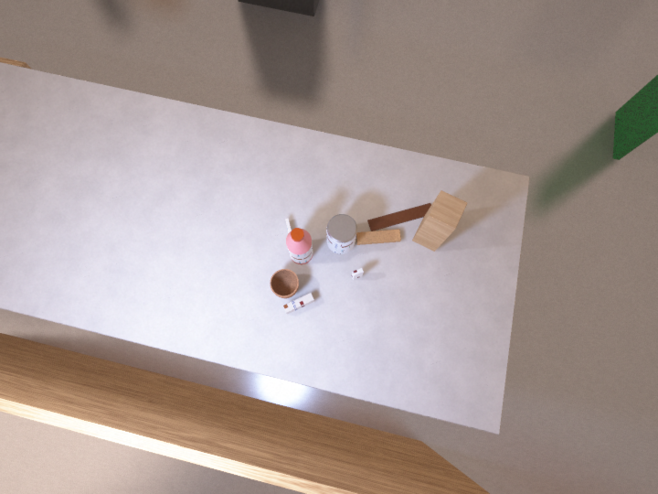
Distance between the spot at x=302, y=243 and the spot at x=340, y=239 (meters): 0.094m
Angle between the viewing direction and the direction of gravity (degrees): 16°
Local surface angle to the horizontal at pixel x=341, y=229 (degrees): 0°
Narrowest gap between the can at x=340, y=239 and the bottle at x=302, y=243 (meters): 0.041m
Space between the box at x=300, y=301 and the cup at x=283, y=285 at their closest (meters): 0.010m
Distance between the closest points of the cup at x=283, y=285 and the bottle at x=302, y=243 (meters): 0.032m
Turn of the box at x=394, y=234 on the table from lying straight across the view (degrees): 5°
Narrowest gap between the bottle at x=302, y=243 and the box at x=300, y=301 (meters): 0.082m
